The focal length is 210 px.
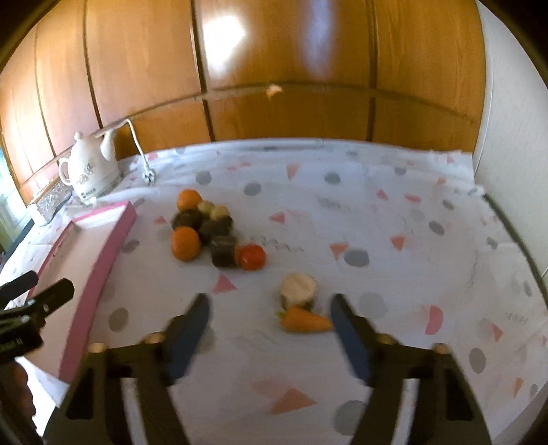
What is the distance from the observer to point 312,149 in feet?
1.413

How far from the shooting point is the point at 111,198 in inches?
14.51

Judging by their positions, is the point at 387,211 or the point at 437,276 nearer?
the point at 437,276

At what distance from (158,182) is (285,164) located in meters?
0.276

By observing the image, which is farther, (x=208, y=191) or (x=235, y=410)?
(x=208, y=191)

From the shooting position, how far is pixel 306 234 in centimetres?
25.9

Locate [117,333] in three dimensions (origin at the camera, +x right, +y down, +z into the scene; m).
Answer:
(-0.160, 0.101, 0.163)

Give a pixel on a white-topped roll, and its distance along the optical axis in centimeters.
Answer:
(299, 288), 17.8 centimeters

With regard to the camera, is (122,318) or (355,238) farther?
(355,238)

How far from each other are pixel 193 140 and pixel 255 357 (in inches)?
19.98

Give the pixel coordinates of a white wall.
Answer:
[507, 137]

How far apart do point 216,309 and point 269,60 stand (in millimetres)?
470

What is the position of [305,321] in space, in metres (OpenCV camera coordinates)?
(0.029, 0.068, 0.161)

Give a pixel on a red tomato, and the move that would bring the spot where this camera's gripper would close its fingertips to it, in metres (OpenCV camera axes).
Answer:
[252,257], offset (-0.018, -0.017, 0.085)

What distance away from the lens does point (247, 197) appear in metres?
0.324

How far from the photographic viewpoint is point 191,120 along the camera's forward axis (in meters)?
0.437

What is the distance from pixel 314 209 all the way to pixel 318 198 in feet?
0.096

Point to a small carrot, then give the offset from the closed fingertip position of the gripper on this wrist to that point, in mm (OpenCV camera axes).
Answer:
(305, 321), offset (28, 31, 32)

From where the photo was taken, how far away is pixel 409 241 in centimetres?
23.3

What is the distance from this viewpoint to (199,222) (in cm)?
27.0

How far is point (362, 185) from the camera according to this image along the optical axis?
32.8 cm
